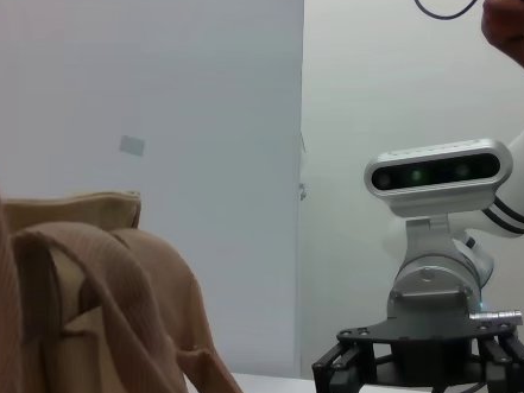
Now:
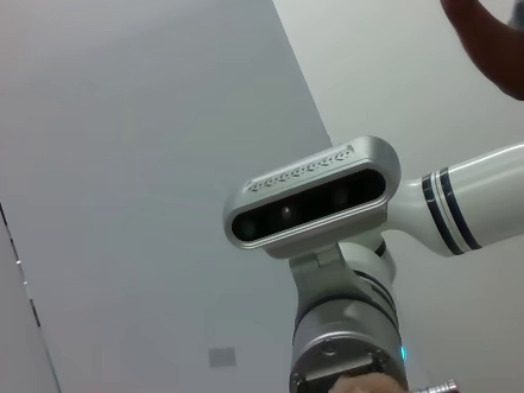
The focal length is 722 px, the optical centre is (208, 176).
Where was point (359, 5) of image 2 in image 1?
out of view
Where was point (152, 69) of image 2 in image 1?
out of view
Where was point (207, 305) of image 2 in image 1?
[136, 95]
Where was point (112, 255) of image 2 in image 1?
[70, 19]
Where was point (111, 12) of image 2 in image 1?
out of view
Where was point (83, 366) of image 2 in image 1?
[8, 106]
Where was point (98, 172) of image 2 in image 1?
out of view
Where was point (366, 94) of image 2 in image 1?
[374, 11]
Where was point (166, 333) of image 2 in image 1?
[92, 105]
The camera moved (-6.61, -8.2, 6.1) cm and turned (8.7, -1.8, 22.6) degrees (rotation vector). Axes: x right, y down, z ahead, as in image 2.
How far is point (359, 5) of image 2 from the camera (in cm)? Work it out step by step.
Match in image 1: out of view, so can't triangulate
Depth by eye ~ 201.4 cm
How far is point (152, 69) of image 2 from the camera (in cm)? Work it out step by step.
Match in image 1: out of view, so can't triangulate
Depth by eye ~ 88.3 cm
